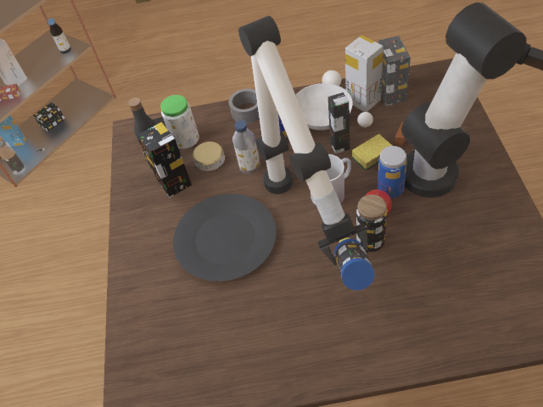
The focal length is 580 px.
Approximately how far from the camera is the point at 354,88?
5.275 ft

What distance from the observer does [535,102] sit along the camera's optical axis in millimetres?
2609

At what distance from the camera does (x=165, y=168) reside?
1.458 m

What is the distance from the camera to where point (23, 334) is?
7.237ft

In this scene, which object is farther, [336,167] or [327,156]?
[336,167]

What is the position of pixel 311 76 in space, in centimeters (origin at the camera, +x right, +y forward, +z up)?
(20.2, 288.5, 63.7)

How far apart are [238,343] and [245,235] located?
0.929ft

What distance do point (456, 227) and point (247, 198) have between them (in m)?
0.525

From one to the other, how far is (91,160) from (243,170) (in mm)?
1398

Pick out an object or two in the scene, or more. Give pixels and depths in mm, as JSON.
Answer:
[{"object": "sponge", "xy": [370, 152], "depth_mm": 1512}, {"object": "jar", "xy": [180, 120], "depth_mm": 1547}, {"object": "can", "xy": [209, 156], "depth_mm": 1564}]

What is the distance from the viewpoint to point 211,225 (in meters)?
1.464

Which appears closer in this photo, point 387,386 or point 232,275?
point 387,386

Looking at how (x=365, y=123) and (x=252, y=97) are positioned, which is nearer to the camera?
(x=365, y=123)

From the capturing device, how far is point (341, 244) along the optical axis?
121.6cm

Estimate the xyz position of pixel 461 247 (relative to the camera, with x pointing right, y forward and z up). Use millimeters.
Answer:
(446, 1346, -103)

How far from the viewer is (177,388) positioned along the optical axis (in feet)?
4.015

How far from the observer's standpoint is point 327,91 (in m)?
1.667

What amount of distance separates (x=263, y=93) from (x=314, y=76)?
1.729 metres
